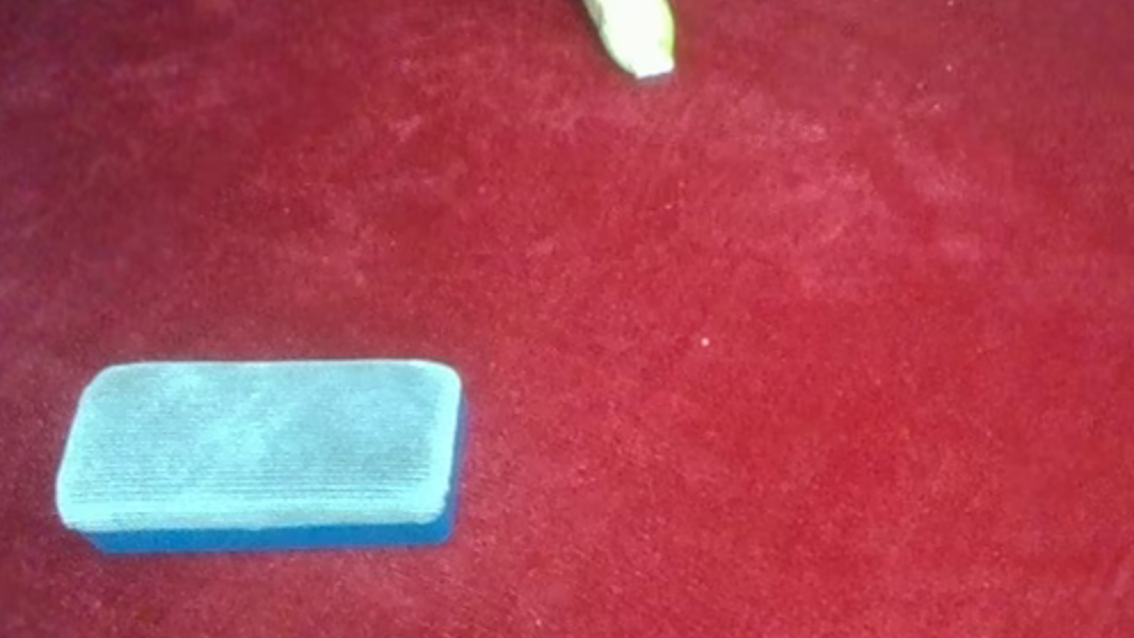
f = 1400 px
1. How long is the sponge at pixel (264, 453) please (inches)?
4.3 in
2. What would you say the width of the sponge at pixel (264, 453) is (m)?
0.055 m
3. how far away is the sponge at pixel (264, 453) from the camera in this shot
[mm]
390 mm
